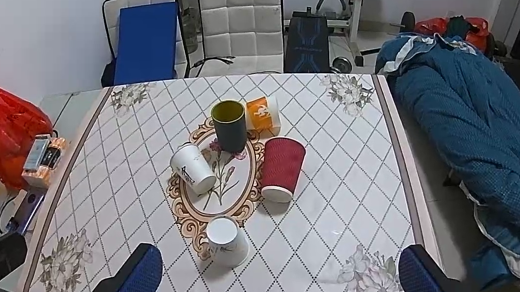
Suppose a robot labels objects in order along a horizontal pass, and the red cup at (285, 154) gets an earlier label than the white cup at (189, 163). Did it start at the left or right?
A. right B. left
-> A.
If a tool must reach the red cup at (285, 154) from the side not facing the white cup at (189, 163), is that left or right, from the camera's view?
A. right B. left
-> A.
